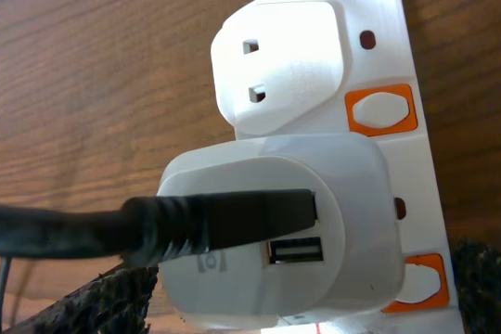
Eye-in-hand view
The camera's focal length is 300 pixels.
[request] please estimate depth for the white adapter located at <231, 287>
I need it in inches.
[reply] 2.8
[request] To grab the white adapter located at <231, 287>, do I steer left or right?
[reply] left
